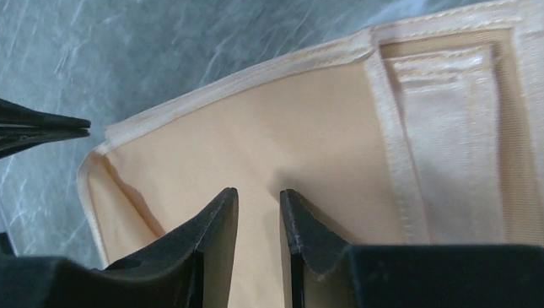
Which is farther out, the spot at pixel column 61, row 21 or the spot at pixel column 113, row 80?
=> the spot at pixel column 61, row 21
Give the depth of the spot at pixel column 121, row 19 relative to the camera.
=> 9.4 in
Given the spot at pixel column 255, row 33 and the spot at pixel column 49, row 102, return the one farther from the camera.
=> the spot at pixel column 49, row 102
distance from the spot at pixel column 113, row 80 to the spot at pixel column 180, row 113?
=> 3.3 in
